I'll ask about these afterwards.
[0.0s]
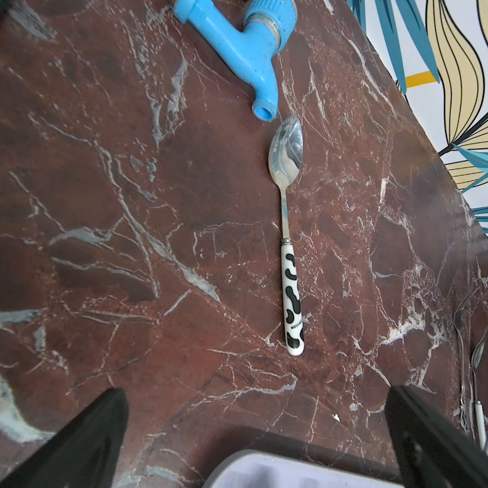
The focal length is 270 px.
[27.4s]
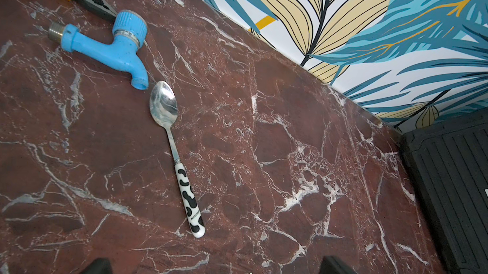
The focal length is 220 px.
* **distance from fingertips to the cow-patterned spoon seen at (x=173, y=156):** 19cm
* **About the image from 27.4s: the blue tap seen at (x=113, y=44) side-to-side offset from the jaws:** Left: 12cm
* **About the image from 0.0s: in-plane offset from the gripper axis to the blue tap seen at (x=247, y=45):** Left: 1cm and up: 12cm
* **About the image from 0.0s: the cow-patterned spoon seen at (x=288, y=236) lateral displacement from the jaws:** Right: 3cm
